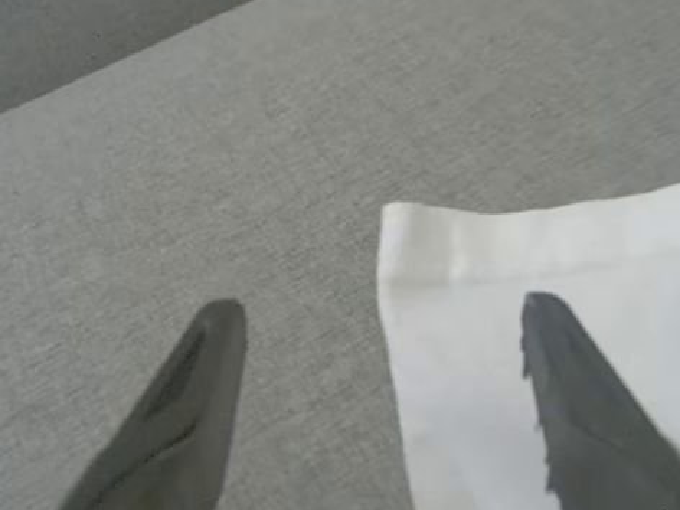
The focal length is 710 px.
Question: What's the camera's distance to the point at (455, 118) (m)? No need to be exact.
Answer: 0.19

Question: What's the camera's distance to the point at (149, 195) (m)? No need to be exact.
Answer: 0.19

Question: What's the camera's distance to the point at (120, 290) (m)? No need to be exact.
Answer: 0.17

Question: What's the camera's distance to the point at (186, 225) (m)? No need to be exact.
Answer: 0.18

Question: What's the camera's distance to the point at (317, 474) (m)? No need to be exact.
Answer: 0.14

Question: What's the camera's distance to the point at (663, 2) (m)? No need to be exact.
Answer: 0.20

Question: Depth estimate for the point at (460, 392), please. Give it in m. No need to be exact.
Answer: 0.15

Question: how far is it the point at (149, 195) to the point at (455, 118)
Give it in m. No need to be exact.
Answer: 0.08

